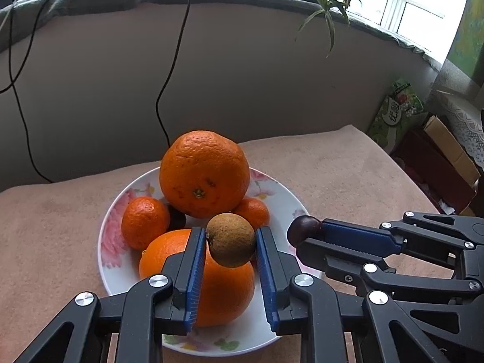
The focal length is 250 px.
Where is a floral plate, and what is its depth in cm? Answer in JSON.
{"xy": [248, 334], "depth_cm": 14.1}
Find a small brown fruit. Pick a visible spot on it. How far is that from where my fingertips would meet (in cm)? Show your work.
Where the fingertips would meet: pixel (230, 235), depth ≈ 13.1 cm
Small brown fruit: pixel (230, 234), depth ≈ 11.4 cm
Ahead = object depth - fingertip depth = 11.4 - 13.1 = -1.7 cm
Right of the fingertips ≈ 0.0 cm
Down from the fingertips ≈ -0.5 cm
Total distance = √(ahead² + right² + down²) = √((-1.7)² + 0.0² + (-0.5)²) = 1.8 cm
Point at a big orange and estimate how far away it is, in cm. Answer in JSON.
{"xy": [203, 168], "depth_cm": 17.7}
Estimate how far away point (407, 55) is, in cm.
57.7
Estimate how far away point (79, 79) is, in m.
0.289
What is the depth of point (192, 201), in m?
0.185
